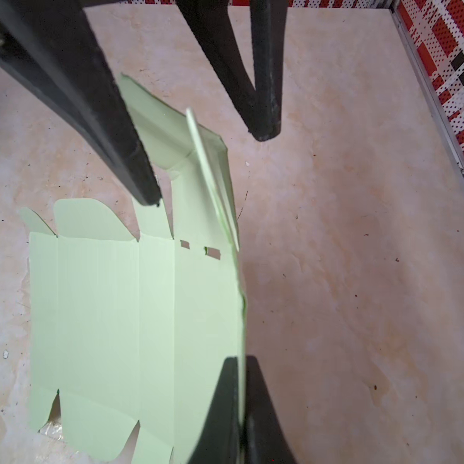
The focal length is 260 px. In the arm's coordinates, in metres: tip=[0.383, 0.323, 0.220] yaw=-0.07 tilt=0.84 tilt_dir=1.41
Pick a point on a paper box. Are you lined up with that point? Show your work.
Paper box: pixel (120, 301)
Where the gripper would land if lowered vertically: (213, 347)
Gap right in the image ≈ -0.080 m
Gap up in the image ≈ 0.037 m
Image right, in the arm's axes = (cos(yaw), sin(yaw)) = (cos(-0.07), sin(-0.07)) = (0.998, -0.070)
Image up, in the arm's axes = (-sin(yaw), cos(yaw)) = (0.070, 0.998)
Move = gap right * image right + gap up * image up = -0.080 * (0.998, -0.070) + 0.037 * (0.070, 0.998) = (-0.077, 0.043) m
Goal = tip + move = (0.383, 0.323) + (-0.077, 0.043) = (0.306, 0.366) m
Distance to move = sqrt((-0.077)^2 + 0.043^2) = 0.088 m
Lined up (within 0.02 m)? 0.088 >= 0.02, so no
